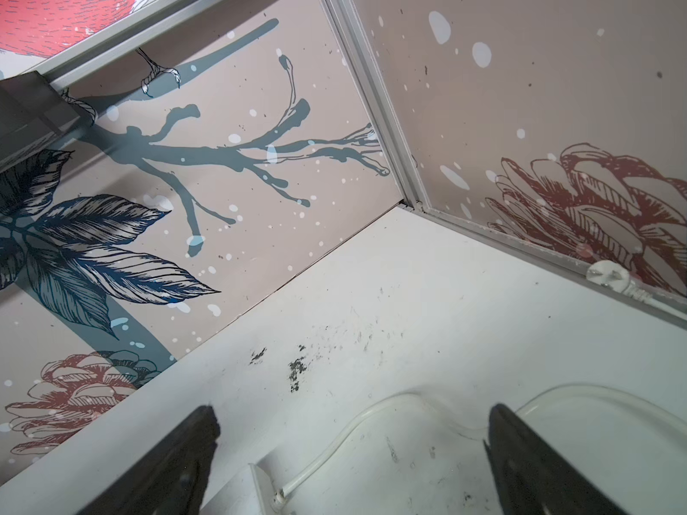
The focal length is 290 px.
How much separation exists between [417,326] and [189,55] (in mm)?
498

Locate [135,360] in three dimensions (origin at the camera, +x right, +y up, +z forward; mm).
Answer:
(-394, -183, 564)

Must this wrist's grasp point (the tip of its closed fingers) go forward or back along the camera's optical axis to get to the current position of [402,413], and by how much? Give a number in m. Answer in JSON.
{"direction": "forward", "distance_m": 0.159}

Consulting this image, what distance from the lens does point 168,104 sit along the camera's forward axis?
461mm

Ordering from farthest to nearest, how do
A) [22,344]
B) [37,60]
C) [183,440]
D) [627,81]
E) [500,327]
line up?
[22,344] → [37,60] → [500,327] → [627,81] → [183,440]

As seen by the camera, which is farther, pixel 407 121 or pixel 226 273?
pixel 226 273

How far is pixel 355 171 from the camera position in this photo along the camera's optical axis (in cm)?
57.7

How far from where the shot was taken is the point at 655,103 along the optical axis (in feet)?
0.607

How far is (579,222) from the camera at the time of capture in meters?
0.297

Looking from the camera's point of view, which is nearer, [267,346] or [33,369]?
[267,346]

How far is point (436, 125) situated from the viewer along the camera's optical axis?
0.420 metres

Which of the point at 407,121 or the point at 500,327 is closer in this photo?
the point at 500,327

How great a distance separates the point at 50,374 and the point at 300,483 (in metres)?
0.554

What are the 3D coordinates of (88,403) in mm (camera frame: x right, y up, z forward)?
(-478, -256, 560)

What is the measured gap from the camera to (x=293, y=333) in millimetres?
425

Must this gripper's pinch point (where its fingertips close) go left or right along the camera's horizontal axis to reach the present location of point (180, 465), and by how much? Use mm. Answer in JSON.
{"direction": "left", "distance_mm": 44}

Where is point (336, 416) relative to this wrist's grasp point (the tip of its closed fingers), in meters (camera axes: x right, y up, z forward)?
(-0.008, -0.097, 0.191)

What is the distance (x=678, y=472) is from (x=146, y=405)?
0.606 meters

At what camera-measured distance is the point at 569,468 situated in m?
0.066

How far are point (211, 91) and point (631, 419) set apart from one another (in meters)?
0.601

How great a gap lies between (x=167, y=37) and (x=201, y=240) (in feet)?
0.975

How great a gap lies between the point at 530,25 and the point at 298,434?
1.297 feet

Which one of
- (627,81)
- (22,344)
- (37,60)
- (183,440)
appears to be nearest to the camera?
(183,440)

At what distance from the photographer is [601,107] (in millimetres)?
214

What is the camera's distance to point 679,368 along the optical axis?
182 millimetres

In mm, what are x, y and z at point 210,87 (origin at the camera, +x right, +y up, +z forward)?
(-213, 256, 468)

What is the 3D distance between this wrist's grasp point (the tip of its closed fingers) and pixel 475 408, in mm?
179
